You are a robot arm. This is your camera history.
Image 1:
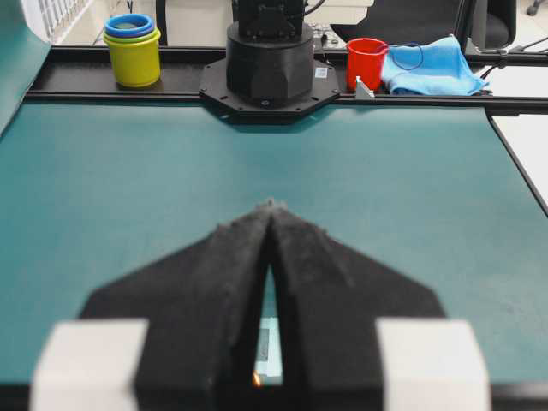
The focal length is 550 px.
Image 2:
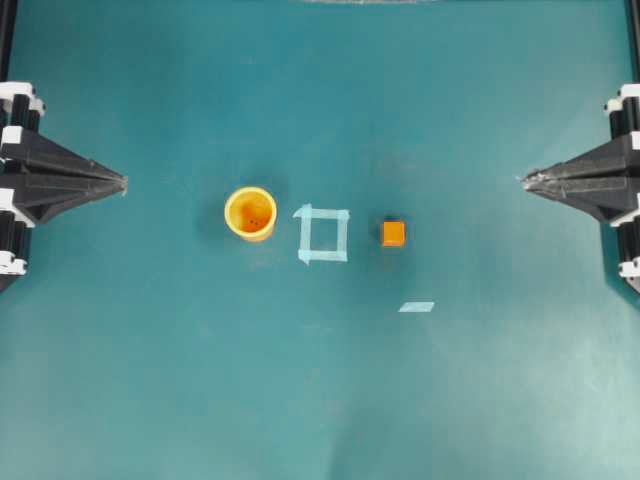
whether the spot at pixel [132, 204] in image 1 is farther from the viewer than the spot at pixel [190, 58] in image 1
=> no
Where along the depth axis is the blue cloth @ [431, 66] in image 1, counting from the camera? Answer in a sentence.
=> Its depth is about 95.8 centimeters.
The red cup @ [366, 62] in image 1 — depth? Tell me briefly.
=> About 87.4 centimeters.
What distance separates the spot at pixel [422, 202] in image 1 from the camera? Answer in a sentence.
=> I'd estimate 62.8 centimeters.
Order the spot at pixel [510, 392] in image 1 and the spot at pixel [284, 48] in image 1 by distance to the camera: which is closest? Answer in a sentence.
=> That would be the spot at pixel [510, 392] in image 1.
